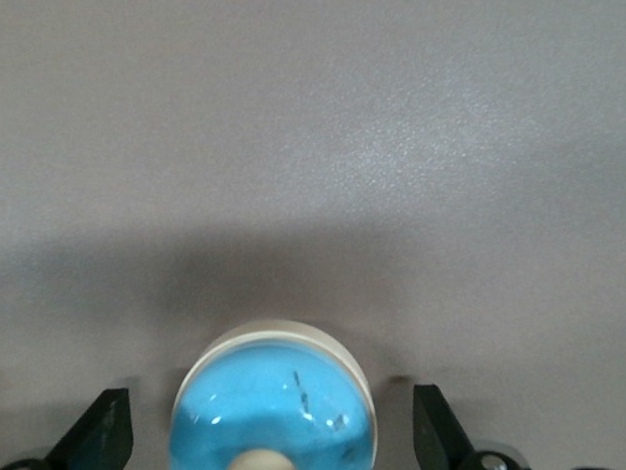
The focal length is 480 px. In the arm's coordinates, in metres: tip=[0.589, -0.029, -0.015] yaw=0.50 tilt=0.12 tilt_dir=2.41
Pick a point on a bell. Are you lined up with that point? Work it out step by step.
Bell: at (273, 430)
Spot straight below the gripper: (271, 395)
Gap right in the image ≈ 0.005 m
Gap up in the image ≈ 0.007 m (measured parallel to the ground, though from here the point appears below the landing spot)
Image right, in the arm's axes = (cos(yaw), sin(yaw)) = (cos(0.50), sin(0.50)) = (0.878, 0.479)
Image up, in the arm's axes = (-sin(yaw), cos(yaw)) = (-0.479, 0.878)
Move = gap right × image right + gap up × image up = 0.005 × (0.878, 0.479) + 0.007 × (-0.479, 0.878) = (0.001, 0.009) m
New position = tip + move = (0.589, -0.029) + (0.001, 0.009) = (0.590, -0.020) m
Length of the move = √(0.001² + 0.009²) = 0.009 m
Lined up (within 0.02 m)? 0.009 < 0.02, so yes
